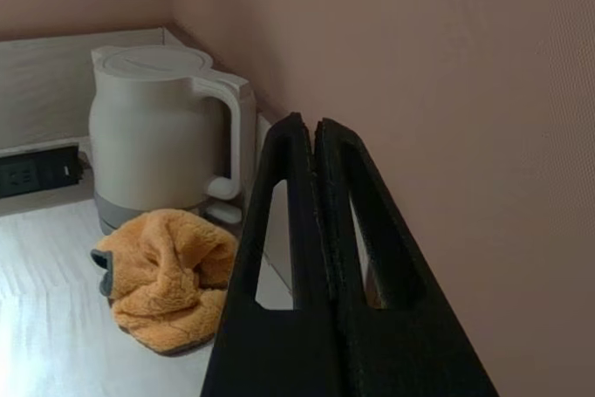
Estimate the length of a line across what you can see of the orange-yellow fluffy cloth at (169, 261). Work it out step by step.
True size ≈ 12.7 cm
Opposite edges: (153, 210), (196, 347)
Apparent size = √((196 - 153)² + (347 - 210)²) = 144 px
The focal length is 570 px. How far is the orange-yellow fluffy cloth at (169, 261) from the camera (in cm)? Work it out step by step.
Distance from the camera = focal length × true size / apparent size = 570 × 12.7 / 144 = 50.3 cm
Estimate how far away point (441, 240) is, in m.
0.36
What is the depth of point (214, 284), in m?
0.54
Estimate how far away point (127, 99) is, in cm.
52.8
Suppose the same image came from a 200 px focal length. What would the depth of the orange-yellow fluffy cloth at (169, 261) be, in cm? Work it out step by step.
Distance from the camera = focal length × true size / apparent size = 200 × 12.7 / 144 = 17.6 cm
